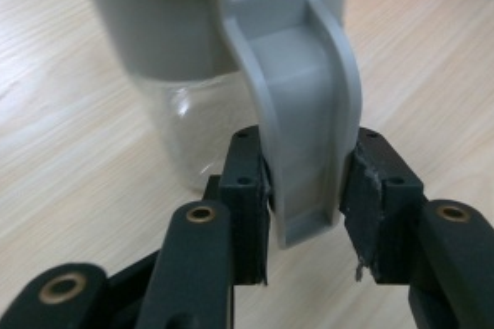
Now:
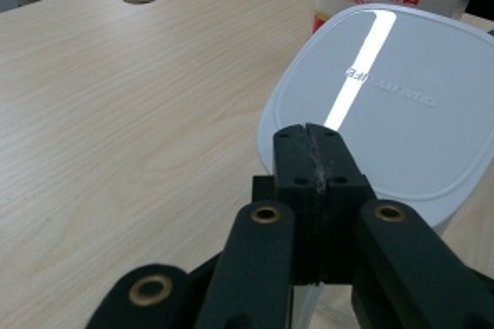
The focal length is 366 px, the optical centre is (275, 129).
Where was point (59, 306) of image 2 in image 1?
[25, 172]
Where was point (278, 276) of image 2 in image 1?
on the gripper
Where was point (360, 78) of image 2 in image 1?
out of view
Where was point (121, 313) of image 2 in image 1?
on the gripper
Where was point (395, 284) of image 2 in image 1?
on the gripper
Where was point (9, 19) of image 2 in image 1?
out of view
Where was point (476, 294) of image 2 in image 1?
on the gripper
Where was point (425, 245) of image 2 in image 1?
on the gripper
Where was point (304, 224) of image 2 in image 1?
on the gripper
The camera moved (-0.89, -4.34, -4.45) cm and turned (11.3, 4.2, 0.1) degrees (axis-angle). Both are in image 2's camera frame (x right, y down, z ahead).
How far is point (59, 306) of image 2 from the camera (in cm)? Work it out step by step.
Match in image 1: (25, 172)
Lens distortion: small
With the camera's turn undone = (25, 172) rotated by (-11.3, -4.2, -0.1) degrees = (-29, 253)
Shift in x = -29 − 59 = -88 px
Pixels from centre = -29 − 275 = -304 px
Depth = (focal length × move right − pixels from centre × move ahead) ÷ shift = (366 × (-0.89) − (-304) × (-4.45)) ÷ (-88) = (-325.74 − 1352.8) ÷ (-88) = -1678.54 ÷ (-88) = 19.1 cm
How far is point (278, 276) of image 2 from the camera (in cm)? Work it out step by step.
Match in image 1: it moves with the camera, so can't triangulate
Depth by eye ≈ 5.6 cm
